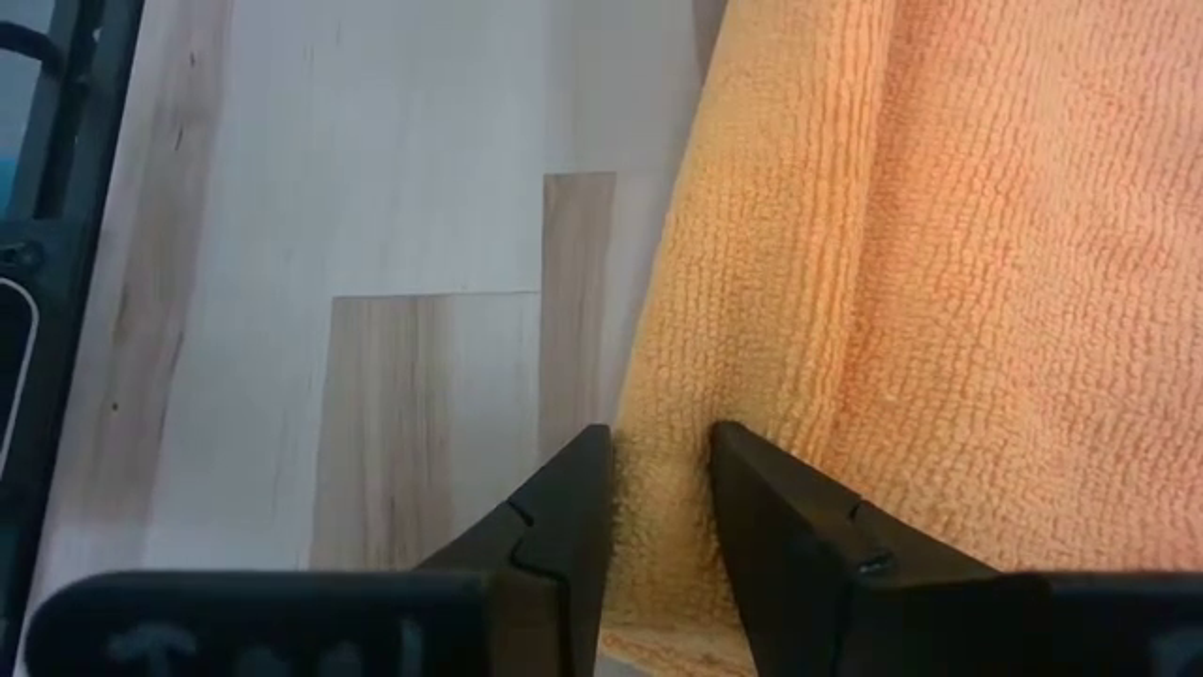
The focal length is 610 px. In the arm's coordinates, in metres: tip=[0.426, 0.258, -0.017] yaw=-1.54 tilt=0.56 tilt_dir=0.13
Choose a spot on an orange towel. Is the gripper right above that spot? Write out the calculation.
Orange towel: at (925, 301)
Where the gripper would land: (659, 444)
Offset right in the picture ≈ 0.048 m
Offset up in the picture ≈ 0.025 m
Picture right, in the arm's axes = (cos(yaw), sin(yaw)) = (cos(-1.54), sin(-1.54)) = (0.031, -1.000)
Picture up, in the arm's axes = (-sin(yaw), cos(yaw)) = (1.000, 0.031)
Move = offset right × picture right + offset up × picture up = 0.048 × (0.031, -1.000) + 0.025 × (1.000, 0.031) = (0.026, -0.047) m
New position = tip + move = (0.426, 0.258) + (0.026, -0.047) = (0.452, 0.211) m
Length of the move = √(0.026² + (-0.047)²) = 0.054 m
Lined up (within 0.02 m)? 0.054 ≥ 0.02, so no
